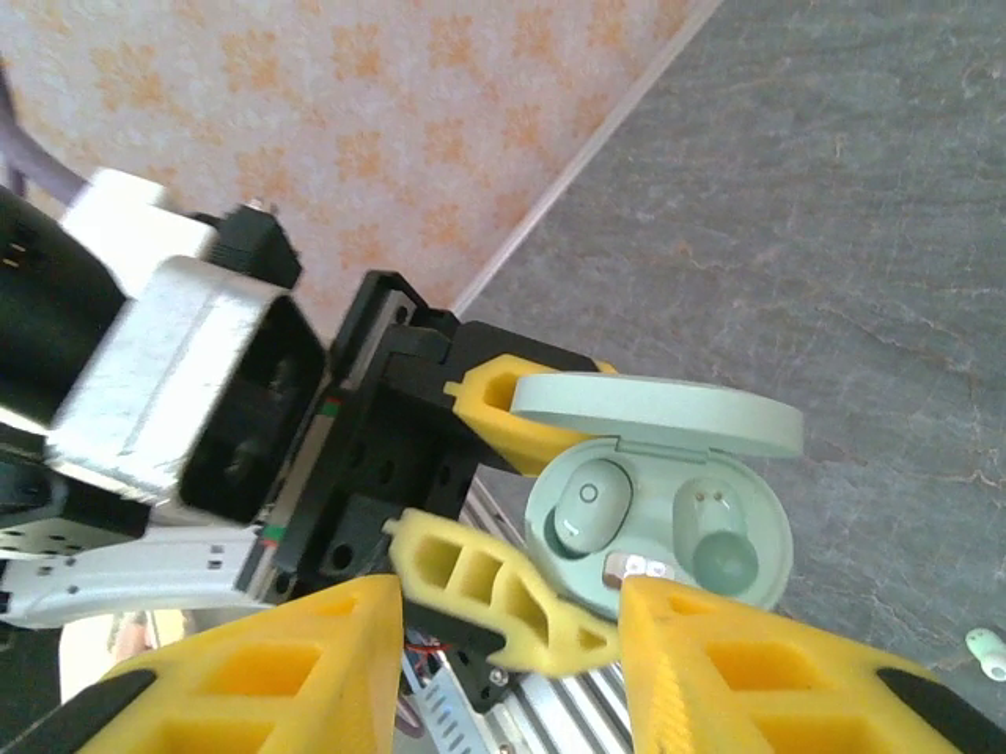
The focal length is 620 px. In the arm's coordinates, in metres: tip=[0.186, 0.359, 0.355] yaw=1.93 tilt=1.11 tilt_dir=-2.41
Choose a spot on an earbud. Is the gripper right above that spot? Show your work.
Earbud: pixel (591, 506)
Where the gripper would land: (875, 693)
Offset right in the picture ≈ -0.007 m
Offset up in the picture ≈ 0.027 m
Picture right, in the arm's axes = (cos(yaw), sin(yaw)) = (cos(1.93), sin(1.93)) = (-0.352, 0.936)
Picture up, in the arm's axes = (-sin(yaw), cos(yaw)) = (-0.936, -0.352)
Move = offset right × picture right + offset up × picture up = -0.007 × (-0.352, 0.936) + 0.027 × (-0.936, -0.352) = (-0.023, -0.016) m
Goal = tip + move = (0.186, 0.359) + (-0.023, -0.016) = (0.163, 0.343) m
Distance to move = √((-0.023)² + (-0.016)²) = 0.028 m
Lined up (within 0.02 m)? 0.028 ≥ 0.02, so no
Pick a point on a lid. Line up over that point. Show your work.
Lid: pixel (640, 409)
Where the gripper would land: (875, 693)
Offset right in the picture ≈ 0.018 m, ignoring height (the point only appears left of the landing spot because of the viewpoint)
Offset up in the picture ≈ 0.035 m
Picture right, in the arm's axes = (cos(yaw), sin(yaw)) = (cos(1.93), sin(1.93)) = (-0.352, 0.936)
Picture up, in the arm's axes = (-sin(yaw), cos(yaw)) = (-0.936, -0.352)
Move = offset right × picture right + offset up × picture up = 0.018 × (-0.352, 0.936) + 0.035 × (-0.936, -0.352) = (-0.039, 0.005) m
Goal = tip + move = (0.186, 0.359) + (-0.039, 0.005) = (0.147, 0.364) m
Distance to move = √((-0.039)² + 0.005²) = 0.039 m
Lined up to begin with (within 0.02 m)? 0.039 ≥ 0.02, so no
